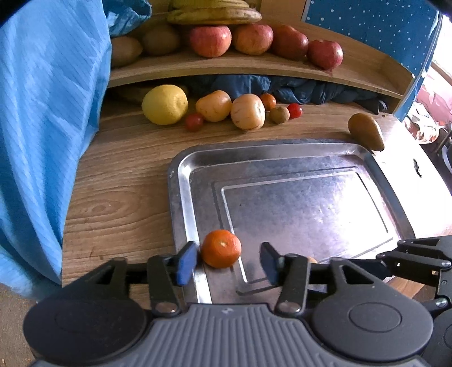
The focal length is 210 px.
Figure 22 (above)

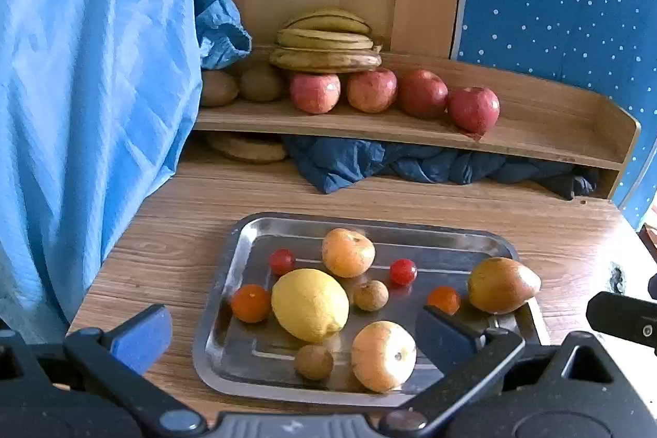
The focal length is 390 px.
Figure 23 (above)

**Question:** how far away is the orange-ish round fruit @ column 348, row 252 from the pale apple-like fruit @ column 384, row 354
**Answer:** 10.8cm

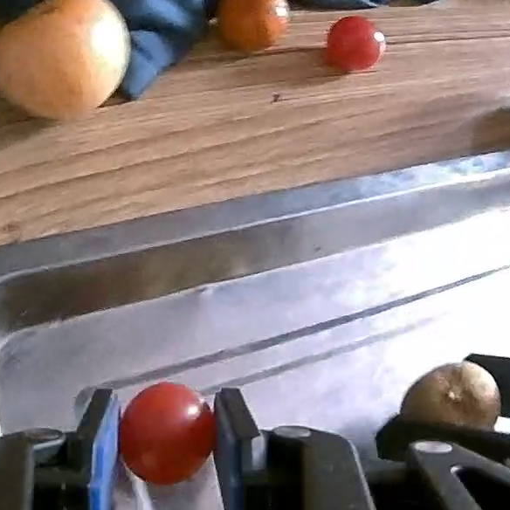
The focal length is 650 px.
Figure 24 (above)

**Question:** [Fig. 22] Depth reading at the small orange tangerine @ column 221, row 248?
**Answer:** 15.6cm

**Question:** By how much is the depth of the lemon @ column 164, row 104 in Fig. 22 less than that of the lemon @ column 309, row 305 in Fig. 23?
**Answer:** 4.9cm

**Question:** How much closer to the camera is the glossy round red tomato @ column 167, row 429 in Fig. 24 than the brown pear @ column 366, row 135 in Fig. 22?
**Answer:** 12.8cm

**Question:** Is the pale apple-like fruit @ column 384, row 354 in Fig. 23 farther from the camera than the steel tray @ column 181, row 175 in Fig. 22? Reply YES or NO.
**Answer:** YES

